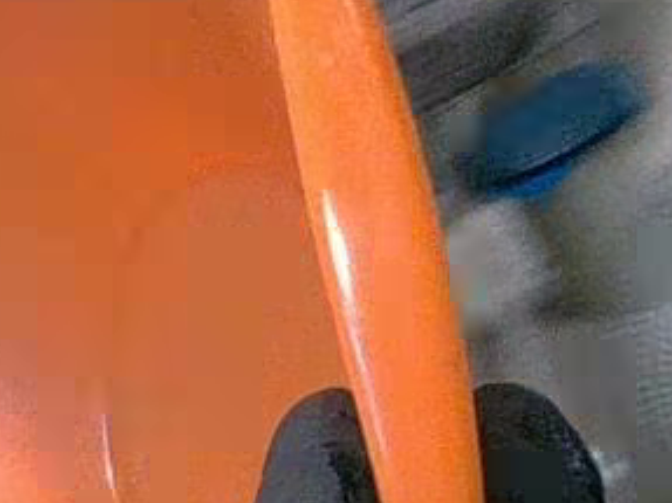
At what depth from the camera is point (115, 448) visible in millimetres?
193

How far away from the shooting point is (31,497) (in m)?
0.199

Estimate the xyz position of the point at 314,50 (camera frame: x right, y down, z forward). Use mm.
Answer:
(-1, -14, 68)

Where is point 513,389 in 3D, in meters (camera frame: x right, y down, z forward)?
(0.016, 0.013, 0.085)

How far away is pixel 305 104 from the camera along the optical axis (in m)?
0.068

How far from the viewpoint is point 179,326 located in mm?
173

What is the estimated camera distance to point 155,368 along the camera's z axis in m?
0.180

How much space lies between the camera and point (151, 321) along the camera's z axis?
181 millimetres

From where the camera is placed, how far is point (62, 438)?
19.9 centimetres

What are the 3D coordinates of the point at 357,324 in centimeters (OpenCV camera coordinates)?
(0.1, 0.5, 6.6)

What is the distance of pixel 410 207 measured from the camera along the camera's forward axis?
2.63 inches

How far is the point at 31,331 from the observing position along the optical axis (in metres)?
0.198

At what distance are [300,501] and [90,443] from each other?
0.141m
